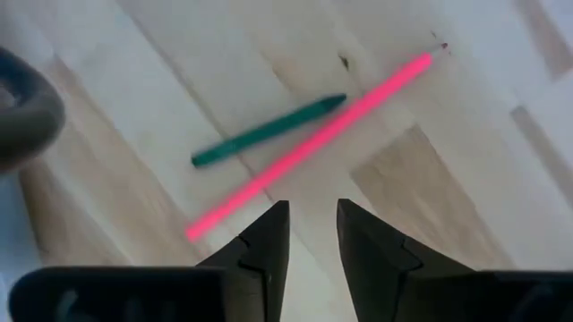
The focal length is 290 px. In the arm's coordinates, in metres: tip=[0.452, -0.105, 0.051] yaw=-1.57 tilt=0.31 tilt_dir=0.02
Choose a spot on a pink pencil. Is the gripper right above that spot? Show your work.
Pink pencil: pixel (312, 142)
Going straight down, the gripper lands at: (307, 194)
Error right in the picture ≈ 0.002 m
Error up in the picture ≈ 0.029 m
Picture right, in the arm's axes = (cos(yaw), sin(yaw)) = (cos(-1.57), sin(-1.57)) = (0.001, -1.000)
Picture up, in the arm's axes = (-sin(yaw), cos(yaw)) = (1.000, 0.001)
Move = error right · picture right + error up · picture up = 0.002 · (0.001, -1.000) + 0.029 · (1.000, 0.001) = (0.029, -0.002) m
New position = tip + move = (0.452, -0.105) + (0.029, -0.002) = (0.481, -0.107) m
Length of the move = √(0.029² + (-0.002)²) = 0.029 m
Lined up (within 0.02 m)? 0.029 ≥ 0.02, so no
